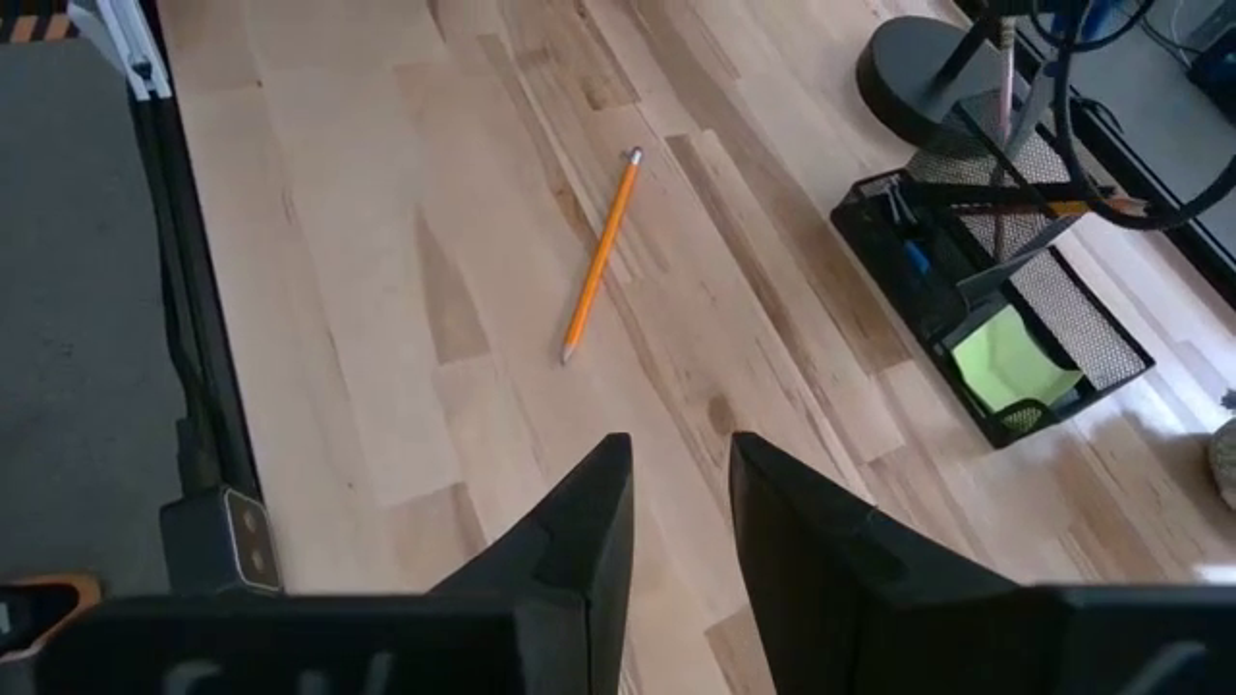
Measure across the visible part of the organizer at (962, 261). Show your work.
True span ≈ 12.1 cm
Edge pixels: (915, 335), (1069, 225)
Apparent span = √((1069 - 915)² + (335 - 225)²) = 189 px
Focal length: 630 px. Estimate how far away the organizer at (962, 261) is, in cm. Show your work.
Distance = focal length × true span / apparent span = 630 × 12.1 / 189 = 40.3 cm
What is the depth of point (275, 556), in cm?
30.2
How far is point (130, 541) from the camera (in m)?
0.975
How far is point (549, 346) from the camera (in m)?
0.385
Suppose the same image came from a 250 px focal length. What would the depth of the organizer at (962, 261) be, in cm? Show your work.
Distance = focal length × true span / apparent span = 250 × 12.1 / 189 = 16.0 cm
